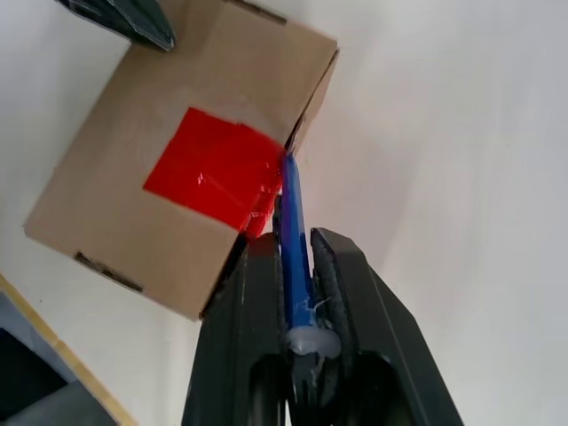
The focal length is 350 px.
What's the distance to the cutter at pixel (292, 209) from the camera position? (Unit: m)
Around 0.100 meters.
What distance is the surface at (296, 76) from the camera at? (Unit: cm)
Around 15.2 centimeters.
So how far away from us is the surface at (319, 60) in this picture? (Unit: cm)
Around 15.4 centimeters.
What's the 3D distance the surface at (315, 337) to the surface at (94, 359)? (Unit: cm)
Around 19.4 centimeters.
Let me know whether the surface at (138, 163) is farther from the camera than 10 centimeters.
Yes.
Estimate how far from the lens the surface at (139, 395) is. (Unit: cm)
Around 20.4 centimeters.
